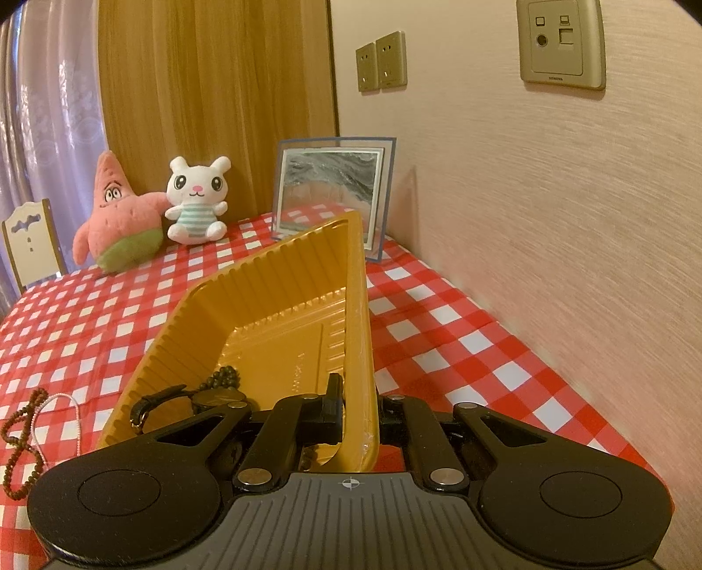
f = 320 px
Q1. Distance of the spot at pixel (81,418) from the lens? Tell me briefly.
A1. Approximately 23.8 cm.

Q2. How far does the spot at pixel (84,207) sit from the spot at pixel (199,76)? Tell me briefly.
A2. Somewhere around 114.9 cm.

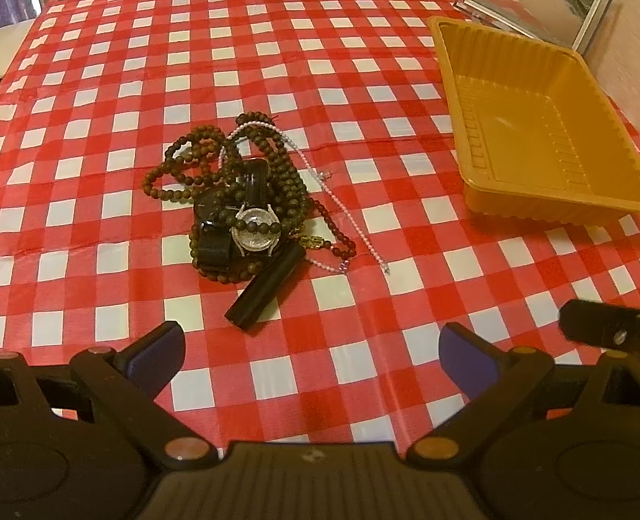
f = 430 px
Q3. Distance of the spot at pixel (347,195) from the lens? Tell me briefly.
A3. Approximately 34.9 cm.

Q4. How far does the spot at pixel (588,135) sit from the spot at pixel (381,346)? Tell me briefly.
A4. Somewhere around 33.3 cm.

